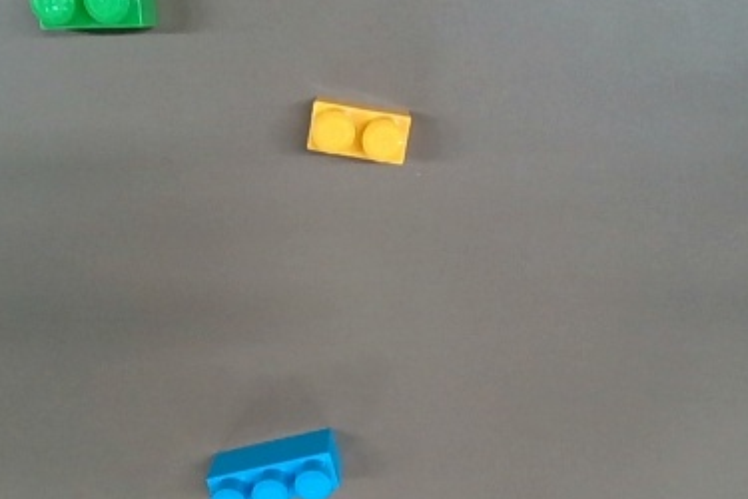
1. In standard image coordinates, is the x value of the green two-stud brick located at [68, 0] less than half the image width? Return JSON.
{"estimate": "yes"}
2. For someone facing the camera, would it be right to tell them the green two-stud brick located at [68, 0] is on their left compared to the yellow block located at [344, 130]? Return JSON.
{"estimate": "no"}
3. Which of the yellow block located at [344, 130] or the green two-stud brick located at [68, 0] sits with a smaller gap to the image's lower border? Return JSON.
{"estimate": "the yellow block"}
